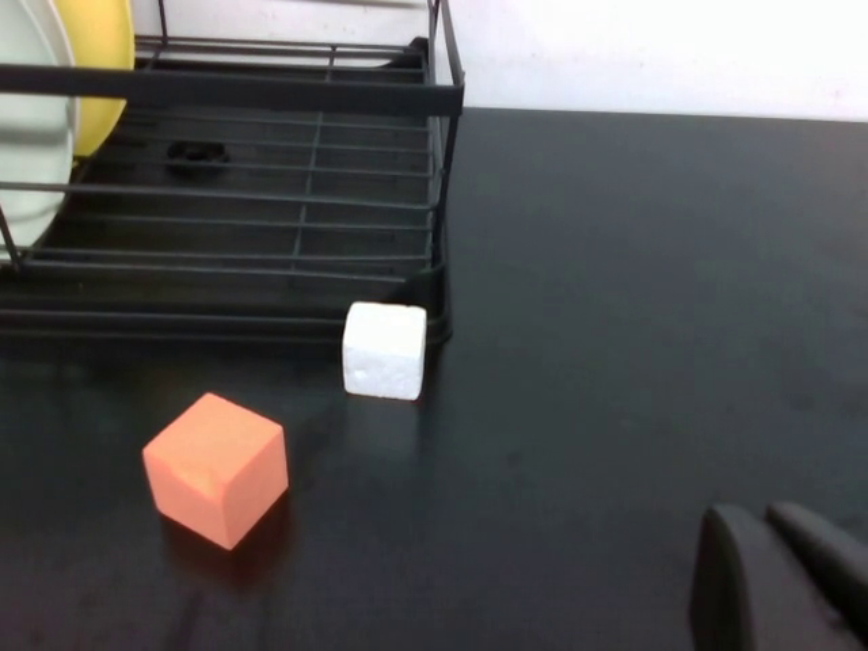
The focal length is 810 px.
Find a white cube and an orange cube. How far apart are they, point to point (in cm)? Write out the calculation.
White cube: pixel (387, 350), depth ≈ 31.7 cm
Orange cube: pixel (219, 468), depth ≈ 25.8 cm
Difference in the image plane ≈ 6.2 cm
Depth difference = 31.7 − 25.8 = 5.9 cm
Distance = √(difference in the image plane² + depth difference²) = √(6.2² + 5.9²) = 8.6 cm
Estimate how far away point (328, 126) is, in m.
0.471
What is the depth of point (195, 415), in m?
0.274
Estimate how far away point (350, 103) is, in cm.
30.2
